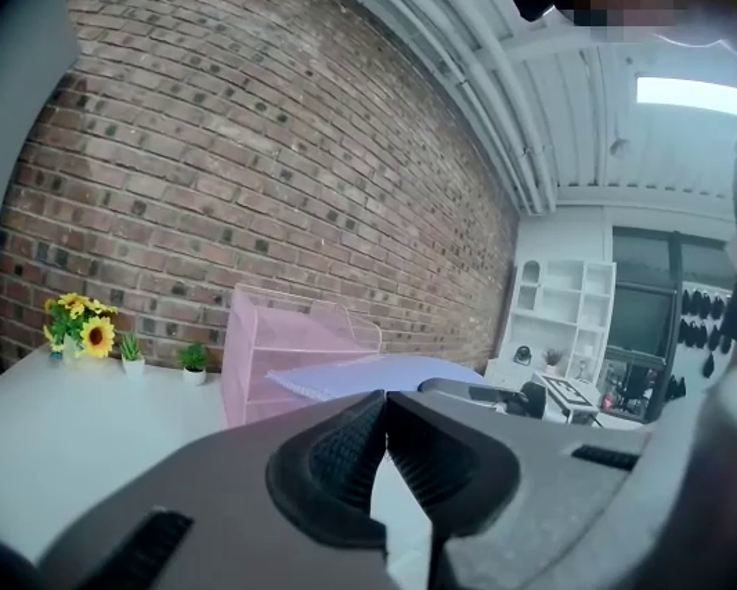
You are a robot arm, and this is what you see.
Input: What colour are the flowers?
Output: The flowers are yellow.
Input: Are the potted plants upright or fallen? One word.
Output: Upright
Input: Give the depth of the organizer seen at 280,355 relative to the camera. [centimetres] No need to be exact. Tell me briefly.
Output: Maybe 27 cm.
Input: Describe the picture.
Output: A black-tipped gripper is in front of a white table with a pink mesh organizer, a blue-purple item and small plants beside a brick wall, with white shelves in the background.
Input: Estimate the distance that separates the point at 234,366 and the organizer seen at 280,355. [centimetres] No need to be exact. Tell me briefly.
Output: About 14 cm, straight-line.
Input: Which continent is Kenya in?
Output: Kenya is in Africa.
